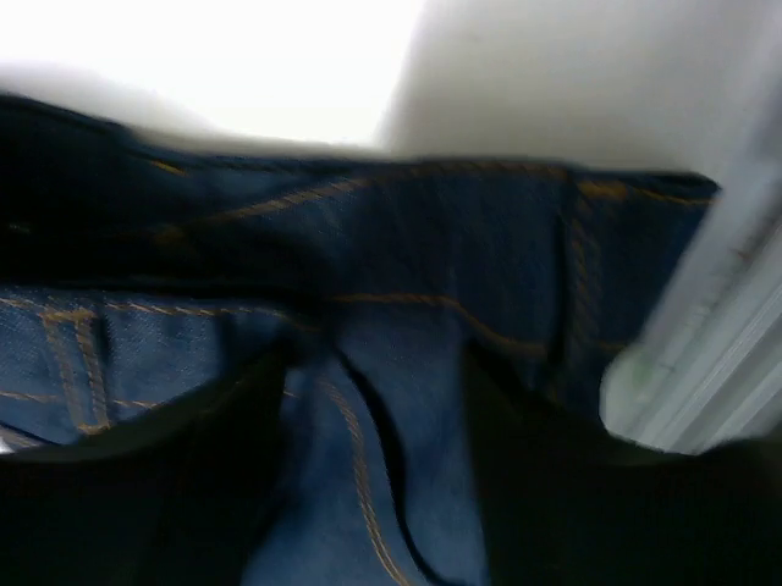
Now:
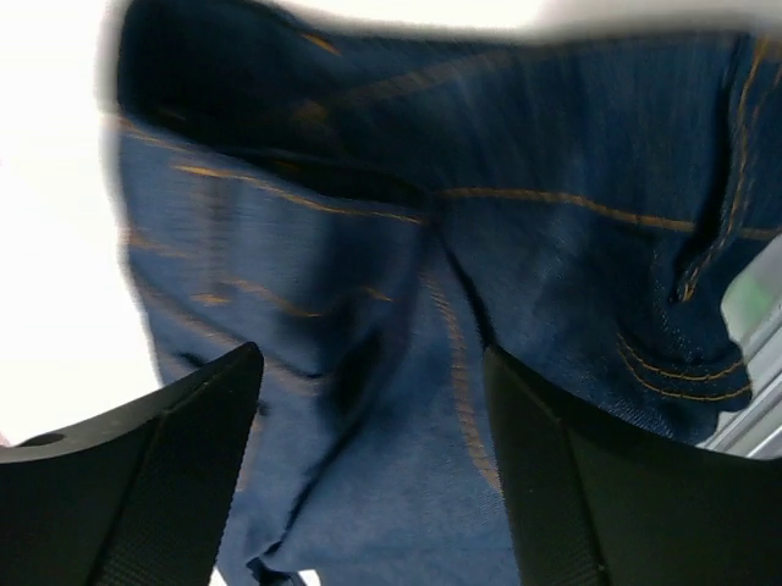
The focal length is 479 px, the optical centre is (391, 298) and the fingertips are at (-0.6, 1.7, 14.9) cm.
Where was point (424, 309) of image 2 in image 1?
[322, 403]
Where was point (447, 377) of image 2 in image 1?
[350, 472]
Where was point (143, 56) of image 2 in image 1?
out of view
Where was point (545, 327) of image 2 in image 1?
[446, 414]
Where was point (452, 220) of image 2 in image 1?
[338, 323]
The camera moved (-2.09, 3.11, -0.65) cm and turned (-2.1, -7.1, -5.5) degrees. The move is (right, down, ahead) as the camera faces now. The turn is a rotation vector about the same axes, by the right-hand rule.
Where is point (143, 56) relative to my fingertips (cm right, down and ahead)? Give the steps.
In image 1: out of view, so can't triangulate
Depth by eye ≈ 15.4 cm
Right of the camera ≈ -8.1 cm
Down from the camera ≈ -7.9 cm
Offset = (right, down, depth) - fingertips = (-8.1, -7.9, 15.4) - (-0.6, 1.7, 14.9) = (-7.5, -9.6, 0.5) cm
Is that point where the fingertips would close? no
